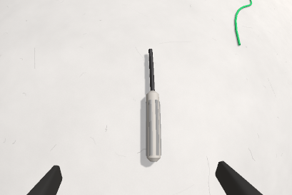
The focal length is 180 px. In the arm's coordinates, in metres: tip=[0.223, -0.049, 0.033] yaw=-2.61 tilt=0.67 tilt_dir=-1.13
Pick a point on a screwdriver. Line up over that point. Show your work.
Screwdriver: at (153, 117)
Going straight down, the gripper lands at: (133, 172)
Gap right in the picture ~ 0.016 m
Gap up in the picture ~ 0.045 m
Picture right, in the arm's axes = (cos(yaw), sin(yaw)) = (cos(-2.61), sin(-2.61)) = (-0.862, -0.507)
Picture up, in the arm's axes = (-sin(yaw), cos(yaw)) = (0.507, -0.862)
Move = gap right * picture right + gap up * picture up = 0.016 * (-0.862, -0.507) + 0.045 * (0.507, -0.862) = (0.009, -0.047) m
Goal = tip + move = (0.223, -0.049) + (0.009, -0.047) = (0.232, -0.096) m
Length of the move = sqrt(0.009**2 + (-0.047)**2) = 0.048 m
Lined up before moving (within 0.02 m)? 0.048 >= 0.02, so no
